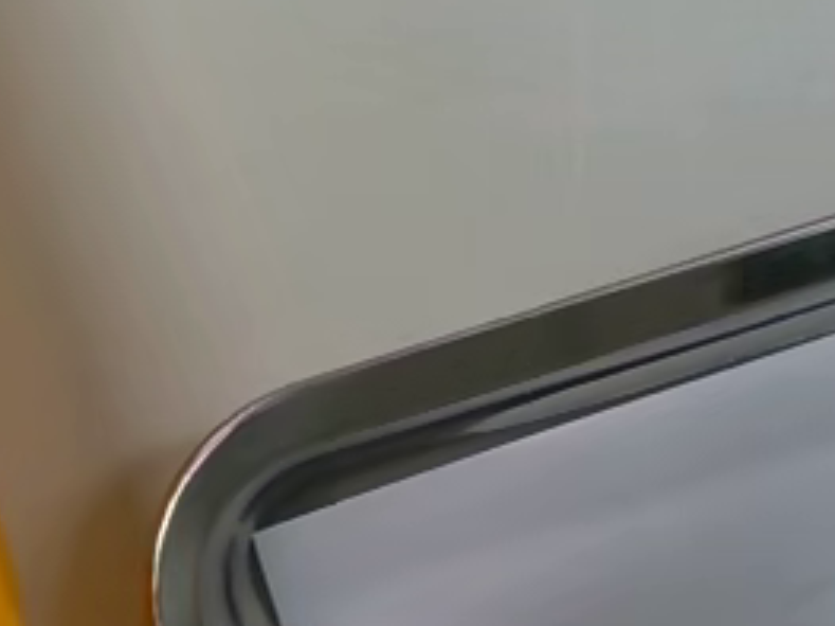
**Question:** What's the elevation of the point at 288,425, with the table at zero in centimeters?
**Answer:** 2.9 cm

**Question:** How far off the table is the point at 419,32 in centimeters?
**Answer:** 0.0 cm

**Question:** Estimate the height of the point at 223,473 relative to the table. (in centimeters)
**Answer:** 2.8 cm

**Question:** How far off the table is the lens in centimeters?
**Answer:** 25.6 cm

